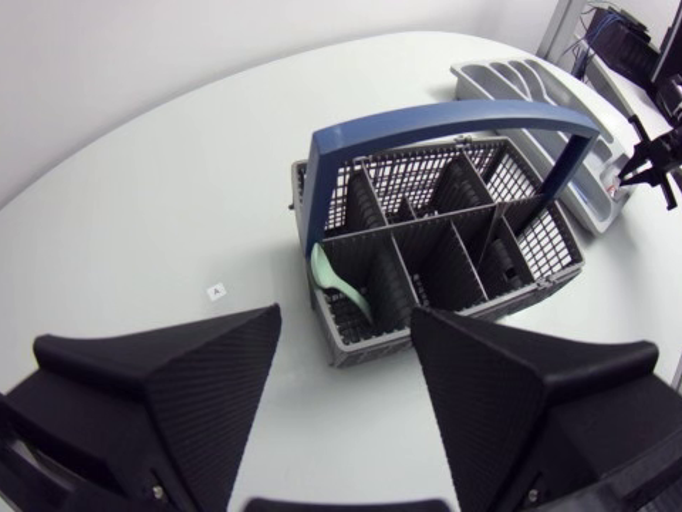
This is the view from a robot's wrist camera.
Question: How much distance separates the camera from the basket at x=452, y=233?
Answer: about 0.237 meters

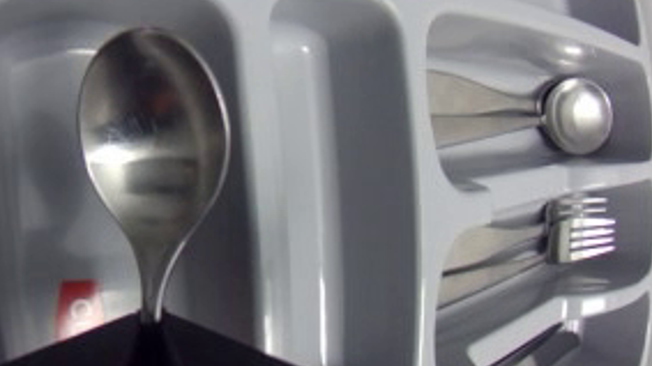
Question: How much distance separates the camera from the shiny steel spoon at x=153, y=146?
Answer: about 0.093 meters

